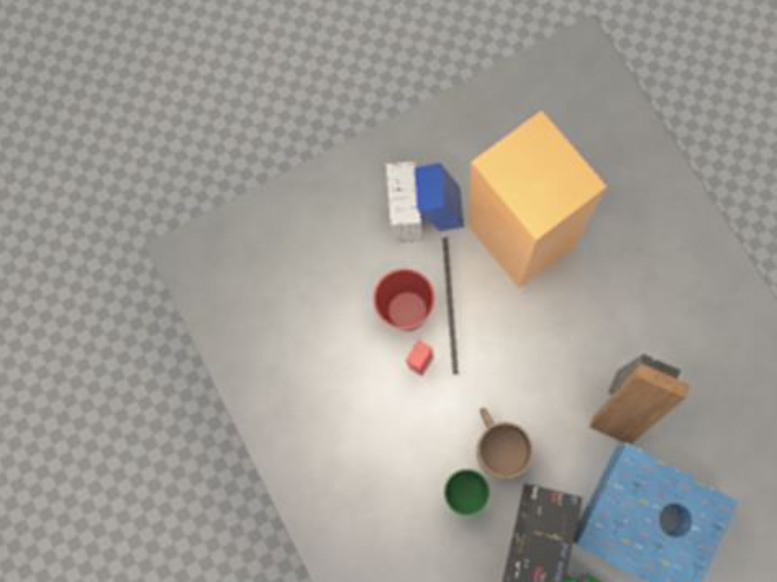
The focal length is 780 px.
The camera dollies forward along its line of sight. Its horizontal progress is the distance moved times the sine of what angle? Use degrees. 14
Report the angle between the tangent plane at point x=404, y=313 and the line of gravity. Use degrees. 89
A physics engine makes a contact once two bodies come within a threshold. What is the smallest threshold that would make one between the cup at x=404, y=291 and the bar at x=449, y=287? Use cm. 2.5
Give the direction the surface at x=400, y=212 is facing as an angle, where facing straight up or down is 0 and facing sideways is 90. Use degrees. 0
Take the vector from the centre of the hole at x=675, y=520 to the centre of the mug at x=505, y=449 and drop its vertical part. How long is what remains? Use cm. 24.3
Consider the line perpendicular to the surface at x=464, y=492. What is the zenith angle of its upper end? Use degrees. 1
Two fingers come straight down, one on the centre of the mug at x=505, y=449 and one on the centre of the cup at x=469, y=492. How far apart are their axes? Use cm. 7.6
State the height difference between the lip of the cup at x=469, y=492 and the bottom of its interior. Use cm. 9.1
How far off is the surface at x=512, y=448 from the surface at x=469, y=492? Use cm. 8.7
